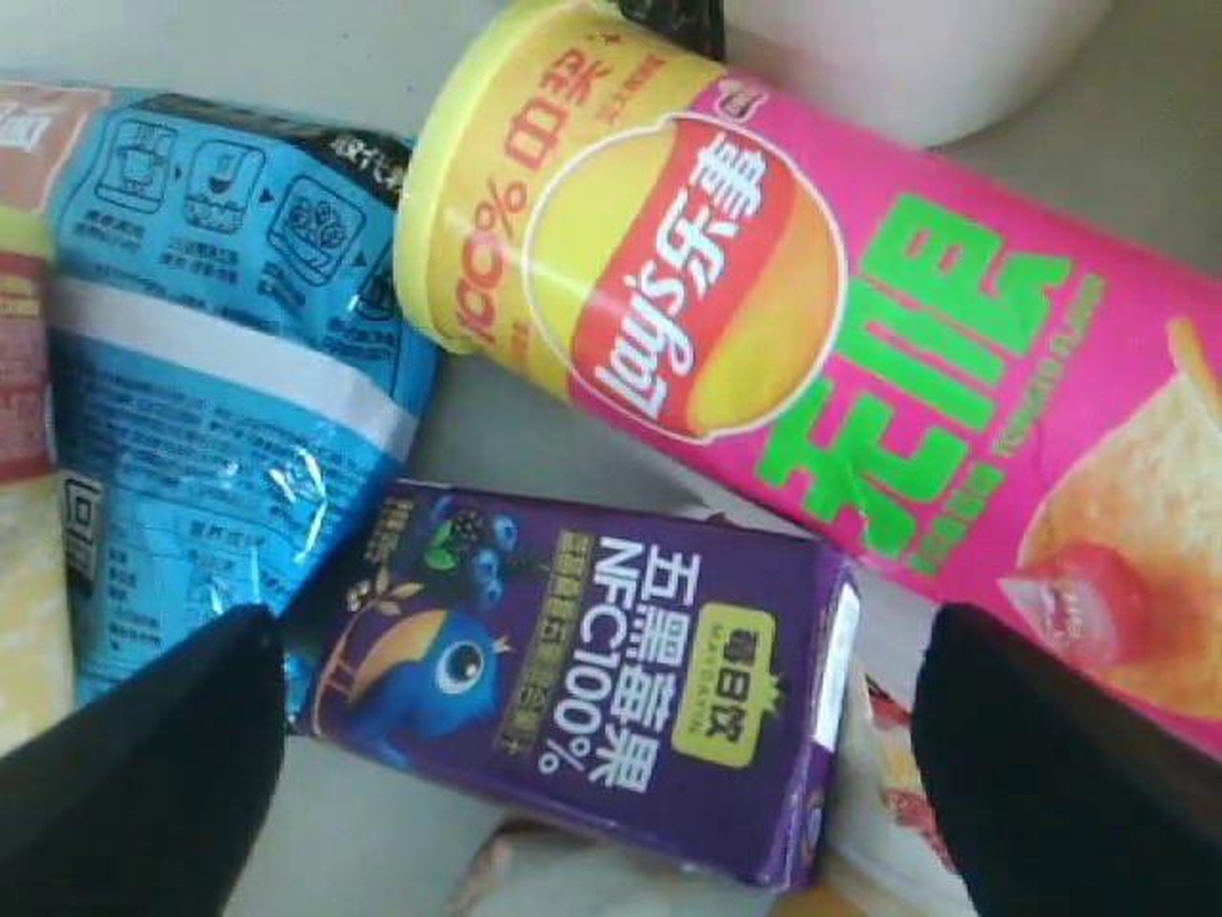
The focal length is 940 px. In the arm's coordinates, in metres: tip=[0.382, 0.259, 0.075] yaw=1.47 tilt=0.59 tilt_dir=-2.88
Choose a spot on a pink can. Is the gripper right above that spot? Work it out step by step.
Pink can: at (860, 365)
Going straight down, the gripper lands at: (638, 657)
Offset right in the image ≈ 0.033 m
Offset up in the image ≈ 0.042 m
Image right, in the arm's axes = (cos(yaw), sin(yaw)) = (cos(1.47), sin(1.47)) = (0.101, 0.995)
Image up, in the arm's axes = (-sin(yaw), cos(yaw)) = (-0.995, 0.101)
Move = offset right × image right + offset up × image up = 0.033 × (0.101, 0.995) + 0.042 × (-0.995, 0.101) = (-0.038, 0.037) m
Target = tip + move = (0.382, 0.259) + (-0.038, 0.037) = (0.344, 0.296) m
Length of the move = √((-0.038)² + 0.037²) = 0.053 m
Lined up (within 0.02 m)? 0.053 ≥ 0.02, so no
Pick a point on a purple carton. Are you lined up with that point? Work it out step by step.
Purple carton: at (575, 698)
Going straight down, the gripper lands at: (638, 657)
Offset right in the image ≈ -0.010 m
Offset up in the image ≈ -0.007 m
Image right, in the arm's axes = (cos(yaw), sin(yaw)) = (cos(1.47), sin(1.47)) = (0.101, 0.995)
Image up, in the arm's axes = (-sin(yaw), cos(yaw)) = (-0.995, 0.101)
Move = offset right × image right + offset up × image up = -0.010 × (0.101, 0.995) + (-0.007) × (-0.995, 0.101) = (0.006, -0.011) m
Target = tip + move = (0.382, 0.259) + (0.006, -0.011) = (0.388, 0.248) m
Length of the move = √(0.006² + (-0.011)²) = 0.013 m
Lined up (within 0.02 m)? 0.013 < 0.02, so yes
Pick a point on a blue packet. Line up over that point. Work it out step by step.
Blue packet: at (212, 365)
Going straight down, the gripper lands at: (638, 657)
Offset right in the image ≈ -0.079 m
Offset up in the image ≈ 0.049 m
Image right, in the arm's axes = (cos(yaw), sin(yaw)) = (cos(1.47), sin(1.47)) = (0.101, 0.995)
Image up, in the arm's axes = (-sin(yaw), cos(yaw)) = (-0.995, 0.101)
Move = offset right × image right + offset up × image up = -0.079 × (0.101, 0.995) + 0.049 × (-0.995, 0.101) = (-0.057, -0.074) m
Target = tip + move = (0.382, 0.259) + (-0.057, -0.074) = (0.325, 0.185) m
Length of the move = √((-0.057)² + (-0.074)²) = 0.093 m
Lined up before the move (within 0.02 m)? 0.093 ≥ 0.02, so no
